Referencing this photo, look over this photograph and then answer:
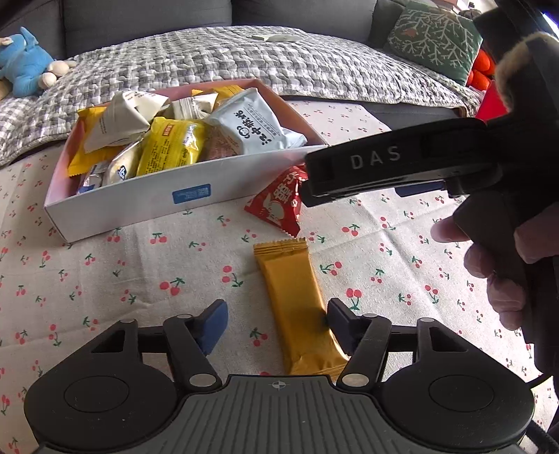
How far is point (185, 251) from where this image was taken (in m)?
0.190

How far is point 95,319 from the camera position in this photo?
5.86 inches

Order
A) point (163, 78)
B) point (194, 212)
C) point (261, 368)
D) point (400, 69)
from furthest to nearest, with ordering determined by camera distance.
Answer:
point (400, 69) > point (163, 78) > point (194, 212) > point (261, 368)

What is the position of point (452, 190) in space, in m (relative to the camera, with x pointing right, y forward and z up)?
(0.092, 0.115, 0.027)

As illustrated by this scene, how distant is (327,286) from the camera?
0.189m

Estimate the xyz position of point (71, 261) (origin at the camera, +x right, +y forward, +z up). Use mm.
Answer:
(-180, 172, -17)

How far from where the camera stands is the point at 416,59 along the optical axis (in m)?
0.728

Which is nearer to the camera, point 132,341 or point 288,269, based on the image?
point 132,341

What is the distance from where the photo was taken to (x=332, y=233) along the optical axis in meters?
0.221

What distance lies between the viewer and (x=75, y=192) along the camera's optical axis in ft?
0.671

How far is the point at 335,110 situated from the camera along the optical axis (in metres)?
0.394

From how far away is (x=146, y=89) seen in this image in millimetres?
299

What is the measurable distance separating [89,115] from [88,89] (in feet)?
0.463

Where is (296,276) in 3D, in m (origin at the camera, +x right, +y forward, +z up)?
(0.010, 0.163, -0.022)

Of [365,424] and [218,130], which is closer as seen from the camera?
[365,424]

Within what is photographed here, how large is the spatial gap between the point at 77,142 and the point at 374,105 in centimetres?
51.2

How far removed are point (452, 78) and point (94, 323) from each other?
45.73 inches

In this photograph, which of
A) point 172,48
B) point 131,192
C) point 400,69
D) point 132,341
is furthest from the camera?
point 400,69

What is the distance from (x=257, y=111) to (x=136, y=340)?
0.696 feet

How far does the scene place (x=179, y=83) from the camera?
1.036ft

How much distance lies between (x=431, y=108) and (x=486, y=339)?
590mm

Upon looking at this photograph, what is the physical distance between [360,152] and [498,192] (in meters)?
0.071

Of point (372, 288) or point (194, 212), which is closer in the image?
point (372, 288)
